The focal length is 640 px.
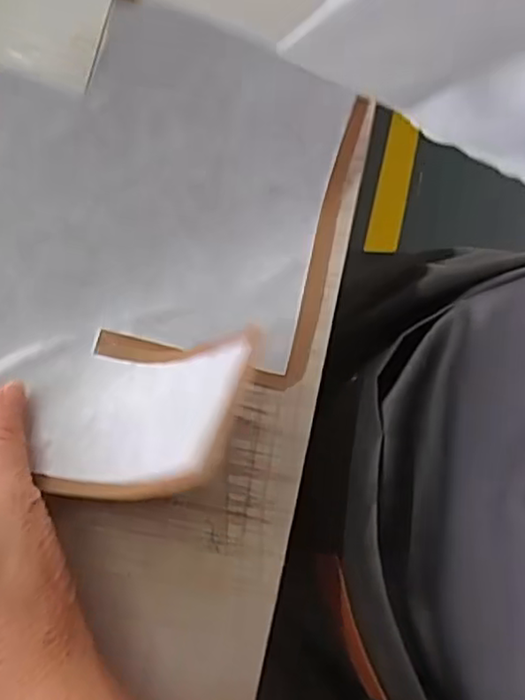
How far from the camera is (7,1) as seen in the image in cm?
36.6

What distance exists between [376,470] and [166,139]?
193mm

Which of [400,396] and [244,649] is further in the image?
[400,396]

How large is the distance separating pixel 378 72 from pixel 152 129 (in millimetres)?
139

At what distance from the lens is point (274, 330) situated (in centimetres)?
31.4

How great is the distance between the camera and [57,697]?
0.209m

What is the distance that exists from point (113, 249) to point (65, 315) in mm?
40

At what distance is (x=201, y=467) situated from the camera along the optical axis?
22.5cm

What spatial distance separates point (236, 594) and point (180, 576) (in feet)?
0.080

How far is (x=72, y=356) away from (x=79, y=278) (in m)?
0.038

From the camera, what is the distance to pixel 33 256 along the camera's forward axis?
0.299 meters

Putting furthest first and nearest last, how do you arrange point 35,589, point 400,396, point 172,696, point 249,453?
point 400,396
point 249,453
point 172,696
point 35,589

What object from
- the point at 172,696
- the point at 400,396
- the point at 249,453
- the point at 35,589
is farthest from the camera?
the point at 400,396

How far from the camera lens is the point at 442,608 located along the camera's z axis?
1.010 feet

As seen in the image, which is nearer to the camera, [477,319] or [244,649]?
[244,649]

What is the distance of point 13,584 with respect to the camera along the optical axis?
0.220 metres

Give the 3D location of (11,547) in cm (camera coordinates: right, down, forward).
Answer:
(-9.3, 7.2, 22.8)

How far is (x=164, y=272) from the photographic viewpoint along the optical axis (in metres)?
0.314

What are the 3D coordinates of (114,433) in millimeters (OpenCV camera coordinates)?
(-66, 36, 274)

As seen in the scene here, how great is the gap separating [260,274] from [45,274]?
0.348 feet

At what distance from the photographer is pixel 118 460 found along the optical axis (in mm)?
262

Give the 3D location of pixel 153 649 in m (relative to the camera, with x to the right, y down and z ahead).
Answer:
(-0.046, 0.120, 0.259)
